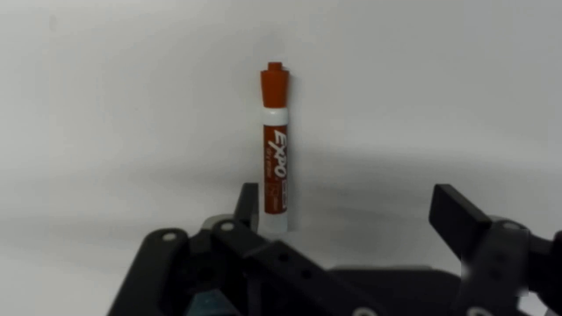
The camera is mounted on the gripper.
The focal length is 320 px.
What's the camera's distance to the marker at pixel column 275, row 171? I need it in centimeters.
20.7cm

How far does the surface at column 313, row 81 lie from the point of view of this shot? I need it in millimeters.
210mm

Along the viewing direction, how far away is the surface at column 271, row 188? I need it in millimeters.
210mm

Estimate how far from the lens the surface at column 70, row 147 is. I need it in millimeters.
203mm

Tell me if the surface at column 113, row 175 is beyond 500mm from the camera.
no

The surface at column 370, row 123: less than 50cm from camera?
yes

